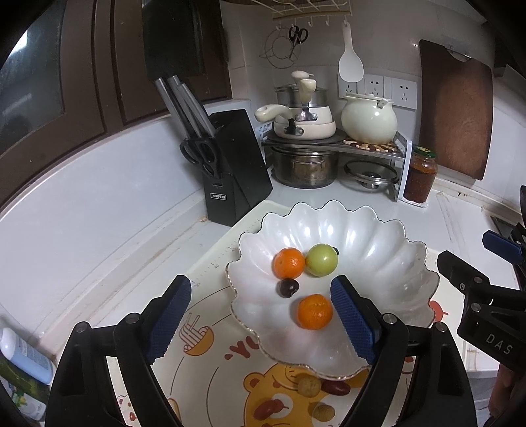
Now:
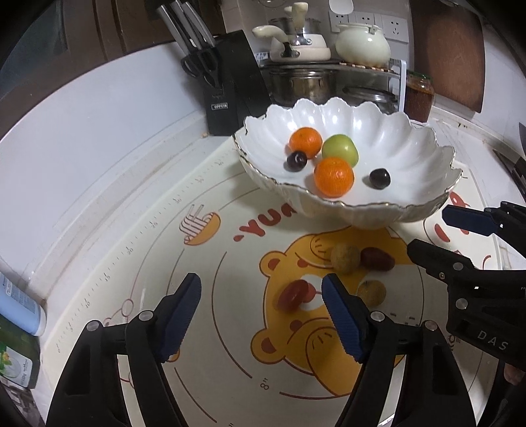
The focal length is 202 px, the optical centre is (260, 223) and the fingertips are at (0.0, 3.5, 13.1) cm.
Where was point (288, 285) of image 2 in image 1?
[264, 400]
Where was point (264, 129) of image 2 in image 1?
[258, 245]
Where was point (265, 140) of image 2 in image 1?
[259, 257]
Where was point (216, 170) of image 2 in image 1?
[212, 274]
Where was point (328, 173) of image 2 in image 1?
[309, 315]
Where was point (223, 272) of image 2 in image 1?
[215, 384]
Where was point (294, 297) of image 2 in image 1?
[268, 410]
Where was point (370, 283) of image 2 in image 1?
[323, 407]
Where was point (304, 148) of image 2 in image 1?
[290, 274]
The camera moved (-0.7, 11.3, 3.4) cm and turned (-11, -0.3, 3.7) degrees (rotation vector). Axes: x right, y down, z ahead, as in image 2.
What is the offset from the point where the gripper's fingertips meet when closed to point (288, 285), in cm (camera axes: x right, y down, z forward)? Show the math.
Same point in image 1: (264, 400)
Lens distortion: too large to triangulate
Depth by eye ≈ 15.3 cm
Right of the camera ≈ 2.2 cm
Down from the camera ≈ 4.9 cm
Offset = (right, down, depth) − fingertips = (2.2, 4.9, 15.3) − (0.0, 3.5, 13.1) = (2.2, 1.4, 2.2) cm
Between the fingers? no
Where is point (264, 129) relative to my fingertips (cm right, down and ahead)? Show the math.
Same point in image 1: (258, 245)
Lens distortion: too large to triangulate
Depth by eye ≈ 27.5 cm
Right of the camera ≈ 0.5 cm
Down from the camera ≈ -13.7 cm
Offset = (right, down, depth) − fingertips = (0.5, -13.7, 27.5) − (0.0, 3.5, 13.1) = (0.5, -17.2, 14.4) cm
Between the fingers? no
